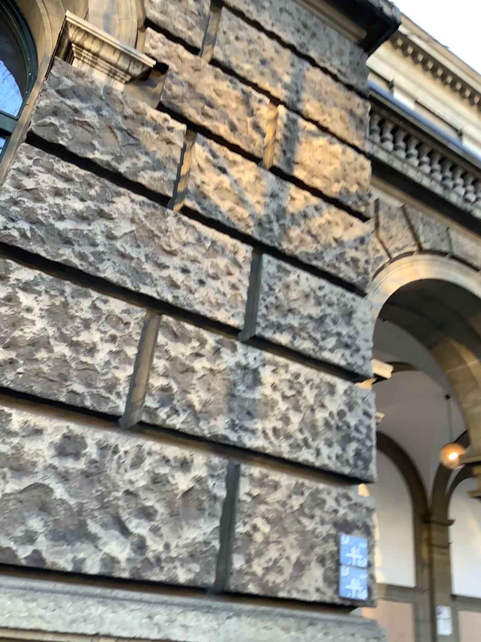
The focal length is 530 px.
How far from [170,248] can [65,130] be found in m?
0.64

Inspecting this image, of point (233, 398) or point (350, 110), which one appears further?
point (350, 110)

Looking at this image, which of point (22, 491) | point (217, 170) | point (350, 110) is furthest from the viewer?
point (350, 110)

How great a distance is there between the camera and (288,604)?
2.00m

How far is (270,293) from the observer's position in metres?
2.55

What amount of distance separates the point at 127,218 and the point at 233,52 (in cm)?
144

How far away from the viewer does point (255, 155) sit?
2824 mm

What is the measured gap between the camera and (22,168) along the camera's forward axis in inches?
80.9

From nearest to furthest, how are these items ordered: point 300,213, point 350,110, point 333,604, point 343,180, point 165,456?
point 165,456, point 333,604, point 300,213, point 343,180, point 350,110

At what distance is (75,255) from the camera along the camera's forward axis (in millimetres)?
2041

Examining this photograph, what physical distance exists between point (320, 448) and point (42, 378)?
47.7 inches

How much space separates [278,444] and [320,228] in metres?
1.24

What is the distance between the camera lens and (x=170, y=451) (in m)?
1.97

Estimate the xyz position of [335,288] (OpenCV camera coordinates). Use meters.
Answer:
(0.50, -0.13, 2.77)

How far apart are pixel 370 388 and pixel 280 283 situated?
0.71 metres

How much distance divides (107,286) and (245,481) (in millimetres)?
937

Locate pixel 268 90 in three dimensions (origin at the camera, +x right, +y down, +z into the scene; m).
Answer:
(0.17, -1.30, 3.09)

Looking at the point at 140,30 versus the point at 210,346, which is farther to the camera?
the point at 140,30

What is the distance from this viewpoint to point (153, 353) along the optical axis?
2.09m

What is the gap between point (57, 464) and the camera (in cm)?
173

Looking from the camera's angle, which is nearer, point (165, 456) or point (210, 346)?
point (165, 456)

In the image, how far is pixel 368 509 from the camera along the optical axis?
235 cm

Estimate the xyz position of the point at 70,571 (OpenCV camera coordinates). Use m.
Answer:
(-0.52, 0.80, 1.65)
